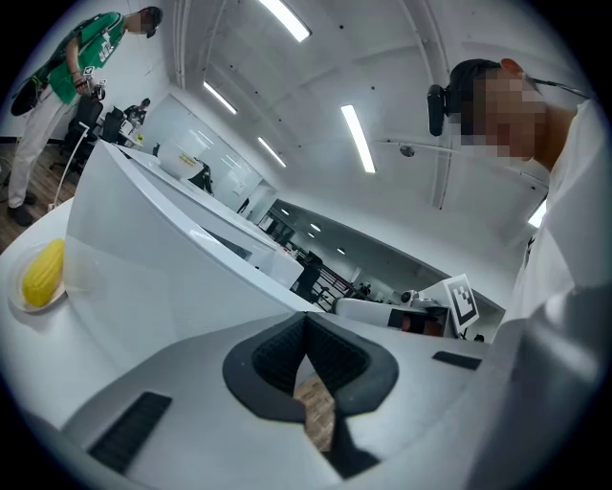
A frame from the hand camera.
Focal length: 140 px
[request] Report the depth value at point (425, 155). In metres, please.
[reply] 1.971
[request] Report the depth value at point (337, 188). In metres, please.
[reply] 4.255
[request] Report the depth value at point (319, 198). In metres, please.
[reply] 4.533
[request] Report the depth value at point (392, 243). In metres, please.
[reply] 2.984
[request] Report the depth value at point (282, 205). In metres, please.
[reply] 5.543
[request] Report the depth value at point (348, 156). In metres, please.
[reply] 3.425
